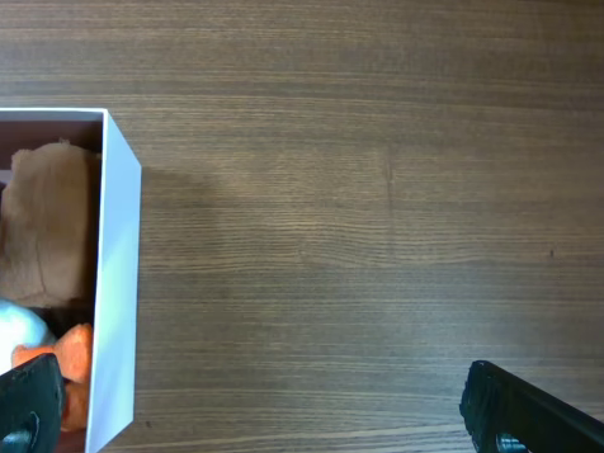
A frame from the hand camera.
Judging from the image, how far is pixel column 83, row 296 from pixel column 447, row 229? Answer in mm. No need to be exact.
Answer:
276mm.
Check which of pixel column 419, row 339 and pixel column 83, row 296 is farther from the camera.
Answer:
Pixel column 419, row 339.
130mm — is pixel column 414, row 415 closer than that to the camera? Write 1 for yes and 0 for no.
Answer:
0
Is pixel column 490, row 414 less than 40mm from the camera? Write 1 for yes and 0 for no.
Answer:
0
how far is pixel column 419, row 339 from pixel column 123, row 374 in real life
Answer in mm. No need to be exact.
Answer:
214mm.
Report the point-to-point distance between pixel column 414, row 415 and pixel column 473, row 334. Answer in mm. No need to be exact.
Answer:
78mm.
Find the distance between pixel column 123, row 374 and the camera. Answer in mm. No need to be exact.
Answer:
256mm.
